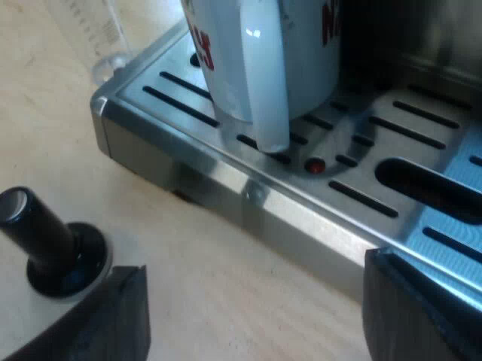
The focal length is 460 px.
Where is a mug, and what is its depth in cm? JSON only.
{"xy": [268, 53], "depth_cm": 18.0}
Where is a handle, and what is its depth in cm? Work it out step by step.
Location: (261, 35)
Endpoints: (246, 77), (285, 74)
Apparent size = √((285 - 246)² + (77 - 74)²) = 39 px
Physical size ≈ 1.6 cm
Distance = focal length × physical size / apparent size = 460 × 1.6 / 39 = 18.9 cm
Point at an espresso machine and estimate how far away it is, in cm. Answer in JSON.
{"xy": [379, 171], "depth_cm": 23.2}
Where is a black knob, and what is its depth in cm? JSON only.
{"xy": [68, 253], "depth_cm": 27.3}
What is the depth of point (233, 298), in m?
0.257
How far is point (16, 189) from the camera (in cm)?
24.8
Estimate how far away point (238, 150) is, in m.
0.251
